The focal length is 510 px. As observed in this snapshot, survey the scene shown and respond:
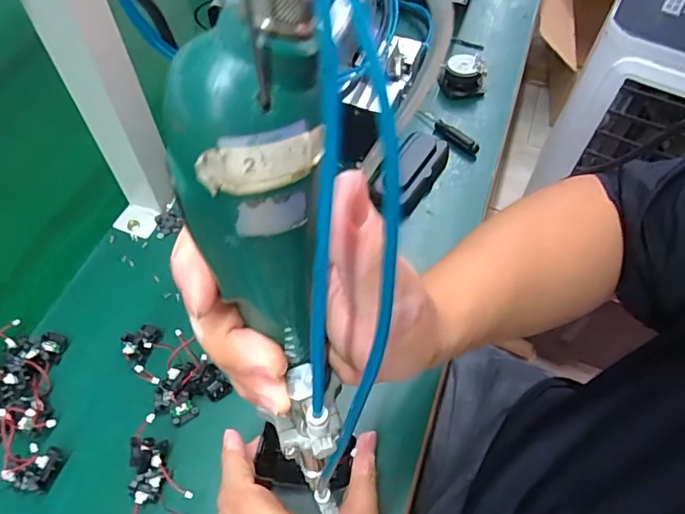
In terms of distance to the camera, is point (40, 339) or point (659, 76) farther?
point (659, 76)

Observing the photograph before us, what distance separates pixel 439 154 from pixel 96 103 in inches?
12.88

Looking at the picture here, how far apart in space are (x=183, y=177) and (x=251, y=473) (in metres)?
0.241

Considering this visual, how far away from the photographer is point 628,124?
647mm

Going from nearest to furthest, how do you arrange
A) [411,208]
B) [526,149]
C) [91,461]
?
1. [91,461]
2. [411,208]
3. [526,149]

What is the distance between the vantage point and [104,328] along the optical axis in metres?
0.445

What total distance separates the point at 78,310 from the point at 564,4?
1.736 metres

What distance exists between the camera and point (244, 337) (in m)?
0.201

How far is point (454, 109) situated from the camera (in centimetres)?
60.7

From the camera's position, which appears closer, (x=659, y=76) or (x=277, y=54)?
(x=277, y=54)

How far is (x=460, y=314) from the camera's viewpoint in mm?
261

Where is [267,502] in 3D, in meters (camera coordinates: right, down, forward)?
(-0.045, 0.149, 0.310)

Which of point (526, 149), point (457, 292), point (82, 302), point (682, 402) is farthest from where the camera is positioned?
point (526, 149)

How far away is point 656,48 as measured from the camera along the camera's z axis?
0.563 meters

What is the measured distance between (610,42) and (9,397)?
0.709 m

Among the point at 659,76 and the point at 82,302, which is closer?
the point at 82,302

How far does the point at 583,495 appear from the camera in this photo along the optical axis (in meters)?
0.357

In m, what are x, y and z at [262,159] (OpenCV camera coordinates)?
(-0.021, -0.026, 0.136)

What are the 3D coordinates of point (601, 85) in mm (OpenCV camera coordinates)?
(319, -211, 622)

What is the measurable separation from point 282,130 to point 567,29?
6.032ft

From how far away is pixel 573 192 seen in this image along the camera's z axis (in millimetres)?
360

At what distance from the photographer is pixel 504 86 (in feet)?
2.075
